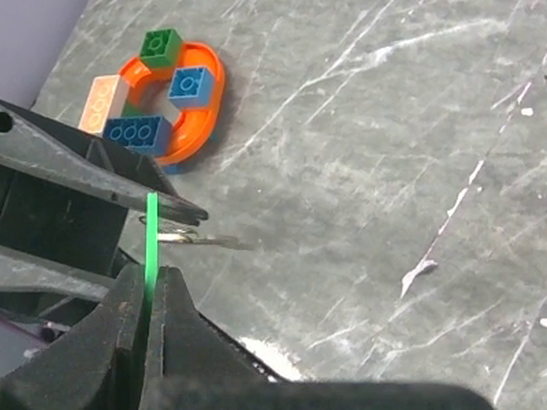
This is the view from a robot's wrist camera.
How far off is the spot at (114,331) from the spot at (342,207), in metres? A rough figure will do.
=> 0.40 m
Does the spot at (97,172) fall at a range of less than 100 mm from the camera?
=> nope
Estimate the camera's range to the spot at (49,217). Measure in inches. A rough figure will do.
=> 9 in
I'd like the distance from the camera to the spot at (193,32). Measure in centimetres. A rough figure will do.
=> 61 cm
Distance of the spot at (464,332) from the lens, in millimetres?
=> 420 mm
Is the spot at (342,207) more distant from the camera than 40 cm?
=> yep
